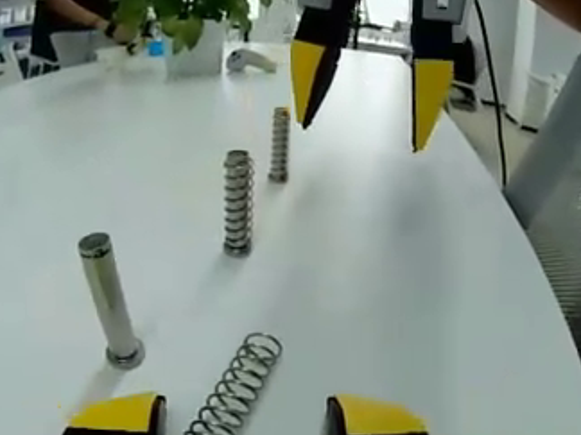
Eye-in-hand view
Tell me the distance from the viewpoint to the point at (379, 33). (Unit: meters) Format: JSON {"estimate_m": 3.109}
How far into the scene is the point at (182, 165), counting from the camera? (Unit: meters) Format: JSON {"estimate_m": 0.318}
Estimate how far from the lens the point at (151, 235) is. (Unit: meters) Format: JSON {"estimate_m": 0.220}
What depth does the camera see the point at (386, 317) at? (Unit: meters) Format: JSON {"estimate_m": 0.172}
